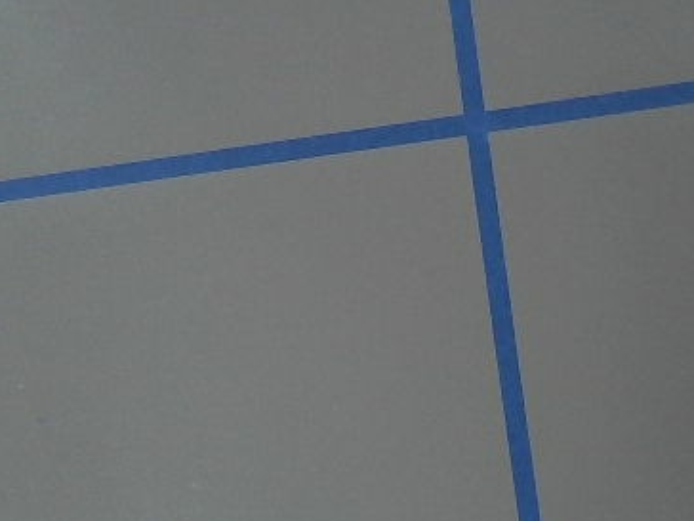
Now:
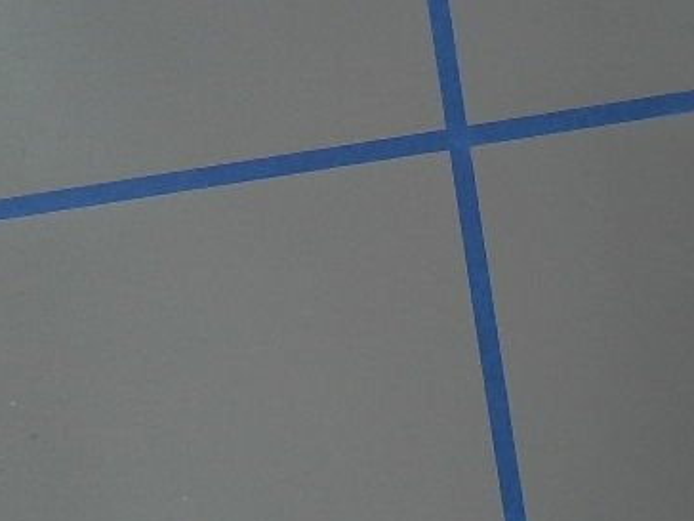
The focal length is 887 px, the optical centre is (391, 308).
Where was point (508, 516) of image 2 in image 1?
[521, 509]
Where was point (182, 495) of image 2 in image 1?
[190, 483]
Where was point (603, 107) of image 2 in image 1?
[624, 94]
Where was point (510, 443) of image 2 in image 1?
[524, 435]
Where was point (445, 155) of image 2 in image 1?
[462, 140]
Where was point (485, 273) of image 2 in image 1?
[501, 262]
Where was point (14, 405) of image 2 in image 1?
[20, 390]
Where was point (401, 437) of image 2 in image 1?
[413, 428]
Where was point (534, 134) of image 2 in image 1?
[554, 121]
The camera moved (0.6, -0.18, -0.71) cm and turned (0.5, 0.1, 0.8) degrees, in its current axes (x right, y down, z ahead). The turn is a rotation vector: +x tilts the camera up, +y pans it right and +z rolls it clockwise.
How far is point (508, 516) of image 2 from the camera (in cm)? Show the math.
Same point in image 1: (521, 509)
Lens distortion: small
Without the rotation = (521, 509) rotated by (-0.5, -0.1, -0.8) degrees = (523, 515)
Disparity in x = 523 - 508 = 15 px
Pixels from centre = 523 - 391 = 132 px
Depth = (focal length * move right - pixels from centre * move ahead) / disparity = (887 * 0.6 - 132 * (-0.71)) / 15 = (532.2 - (-93.72)) / 15 = 625.92 / 15 = 41.7 cm
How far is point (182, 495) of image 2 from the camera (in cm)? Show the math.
Same point in image 1: (190, 483)
Lens distortion: small
Without the rotation = (190, 483) rotated by (-0.5, -0.1, -0.8) degrees = (191, 494)
Disparity in x = 191 - 182 = 9 px, too small to triangulate
Depth by eye ≈ 42.5 cm
